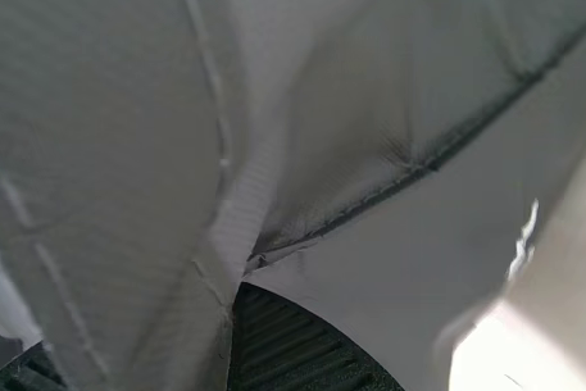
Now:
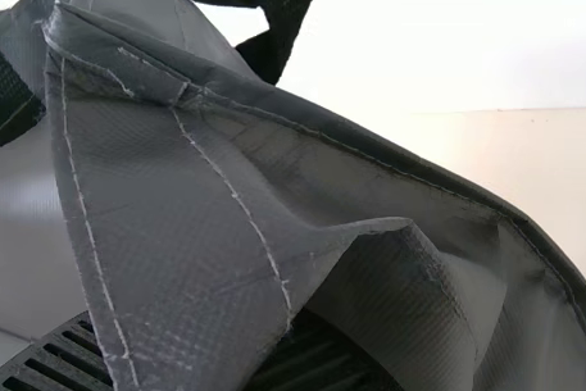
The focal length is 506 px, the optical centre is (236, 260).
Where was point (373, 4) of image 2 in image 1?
out of view
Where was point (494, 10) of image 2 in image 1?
out of view
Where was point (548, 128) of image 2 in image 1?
out of view
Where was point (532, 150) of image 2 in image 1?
out of view
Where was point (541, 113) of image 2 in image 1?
out of view
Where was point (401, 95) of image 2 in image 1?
out of view
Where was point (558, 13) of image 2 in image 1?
out of view
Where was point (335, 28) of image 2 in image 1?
out of view
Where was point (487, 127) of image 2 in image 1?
out of view
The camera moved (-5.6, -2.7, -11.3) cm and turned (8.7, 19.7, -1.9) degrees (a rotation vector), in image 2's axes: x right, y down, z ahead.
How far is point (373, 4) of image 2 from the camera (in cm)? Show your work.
Same point in image 1: out of view, so can't triangulate
Depth by eye ~ 40.5 cm
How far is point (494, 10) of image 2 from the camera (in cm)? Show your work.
Same point in image 1: out of view, so can't triangulate
Depth by eye ~ 35.9 cm
